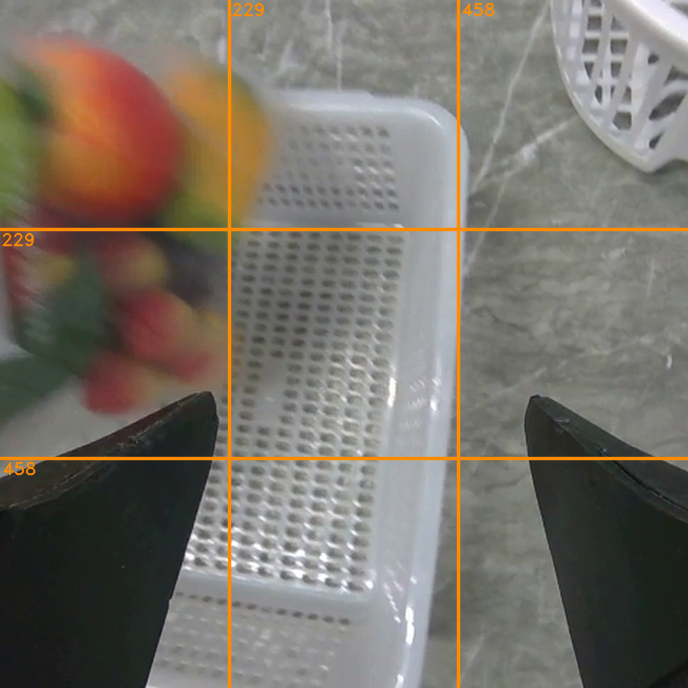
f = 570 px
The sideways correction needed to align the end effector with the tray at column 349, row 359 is 2.4 centimeters to the left.
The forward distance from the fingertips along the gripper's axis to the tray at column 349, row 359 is 17.2 centimeters.
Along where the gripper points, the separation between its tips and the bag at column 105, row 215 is 12.3 centimeters.
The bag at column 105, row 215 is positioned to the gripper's left.
